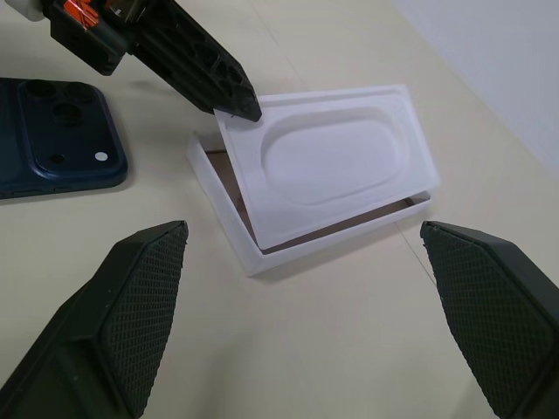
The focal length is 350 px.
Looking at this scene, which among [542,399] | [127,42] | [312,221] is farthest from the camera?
[312,221]

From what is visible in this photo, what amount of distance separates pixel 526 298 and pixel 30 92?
227 millimetres

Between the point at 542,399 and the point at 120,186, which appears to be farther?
the point at 120,186

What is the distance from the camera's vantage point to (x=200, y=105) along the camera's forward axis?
0.613 ft

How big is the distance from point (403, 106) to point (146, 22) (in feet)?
0.650

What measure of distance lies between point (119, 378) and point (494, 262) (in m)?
0.075

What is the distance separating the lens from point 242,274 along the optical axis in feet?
0.579

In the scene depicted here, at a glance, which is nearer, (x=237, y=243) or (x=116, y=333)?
(x=116, y=333)

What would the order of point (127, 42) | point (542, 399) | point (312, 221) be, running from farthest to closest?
1. point (312, 221)
2. point (127, 42)
3. point (542, 399)

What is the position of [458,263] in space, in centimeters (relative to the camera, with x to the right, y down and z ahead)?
(4.3, 1.3, 8.1)

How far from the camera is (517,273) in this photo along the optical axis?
2.56 inches

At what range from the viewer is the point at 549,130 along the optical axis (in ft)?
1.589

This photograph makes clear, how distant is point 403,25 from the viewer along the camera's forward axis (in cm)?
57.2

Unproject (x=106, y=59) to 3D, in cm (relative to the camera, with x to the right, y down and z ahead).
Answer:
(-7.2, -6.4, 14.5)

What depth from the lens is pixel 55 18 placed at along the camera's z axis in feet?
0.438

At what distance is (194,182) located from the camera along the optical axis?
0.650ft

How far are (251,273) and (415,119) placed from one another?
186mm

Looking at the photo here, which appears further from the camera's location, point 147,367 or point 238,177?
point 238,177

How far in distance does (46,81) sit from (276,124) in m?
0.132

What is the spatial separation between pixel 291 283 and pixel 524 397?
130 mm

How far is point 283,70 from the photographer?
309 millimetres

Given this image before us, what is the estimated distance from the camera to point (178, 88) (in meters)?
0.178

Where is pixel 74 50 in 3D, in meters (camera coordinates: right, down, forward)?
(-0.085, -0.068, 0.144)
